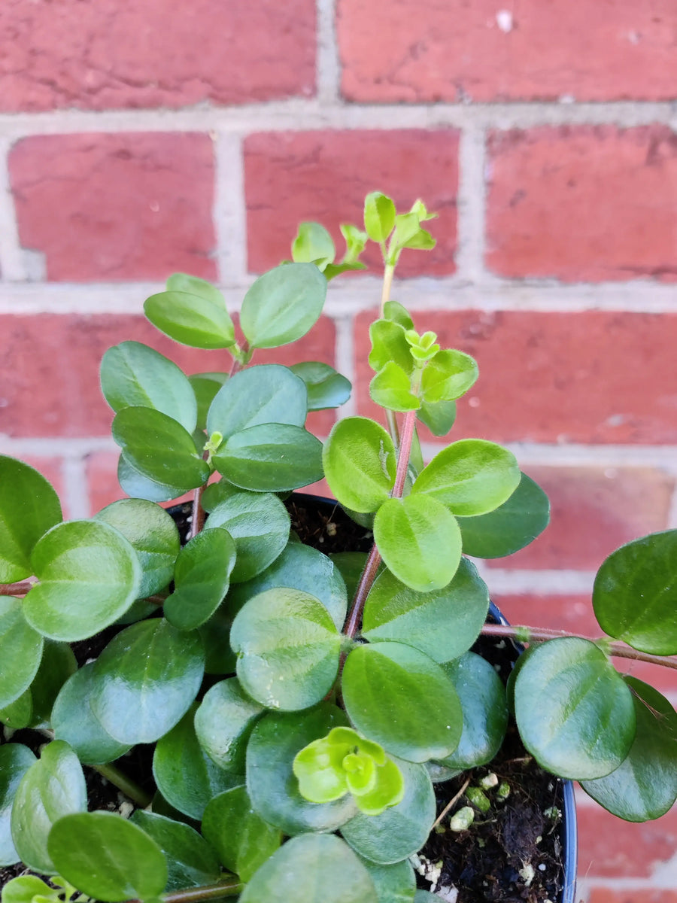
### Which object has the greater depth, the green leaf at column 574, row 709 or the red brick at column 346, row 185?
the red brick

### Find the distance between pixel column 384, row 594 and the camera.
258 mm

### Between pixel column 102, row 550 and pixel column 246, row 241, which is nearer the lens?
pixel column 102, row 550

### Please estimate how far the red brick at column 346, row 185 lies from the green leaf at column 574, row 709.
281 mm

